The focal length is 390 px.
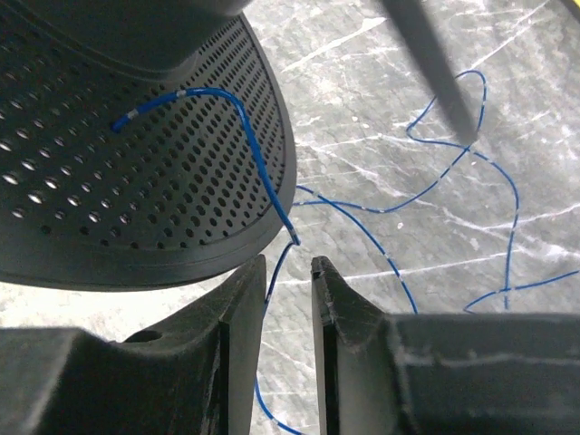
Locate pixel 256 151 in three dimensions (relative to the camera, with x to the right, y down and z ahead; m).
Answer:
(-0.008, -0.016, 0.095)

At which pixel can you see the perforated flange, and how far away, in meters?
[93,163], 0.081 meters

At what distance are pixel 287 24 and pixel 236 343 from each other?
32.1 centimetres

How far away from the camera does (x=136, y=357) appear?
0.138 feet

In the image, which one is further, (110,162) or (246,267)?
(246,267)

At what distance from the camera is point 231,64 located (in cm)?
14.6

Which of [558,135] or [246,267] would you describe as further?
[558,135]

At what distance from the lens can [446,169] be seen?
0.296 m

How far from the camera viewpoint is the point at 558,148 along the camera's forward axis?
29.1cm

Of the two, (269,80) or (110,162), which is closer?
(110,162)

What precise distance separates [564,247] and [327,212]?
17.2 cm

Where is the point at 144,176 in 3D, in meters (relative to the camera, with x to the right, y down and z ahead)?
(-0.033, -0.009, 0.090)

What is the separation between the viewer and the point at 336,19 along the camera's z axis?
0.339 metres

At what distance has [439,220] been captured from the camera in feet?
0.943

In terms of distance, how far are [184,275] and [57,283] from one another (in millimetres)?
26

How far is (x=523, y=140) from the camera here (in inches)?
11.64

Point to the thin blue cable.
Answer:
(259,163)

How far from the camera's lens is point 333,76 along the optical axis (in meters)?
0.325

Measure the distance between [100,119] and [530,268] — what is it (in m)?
0.288
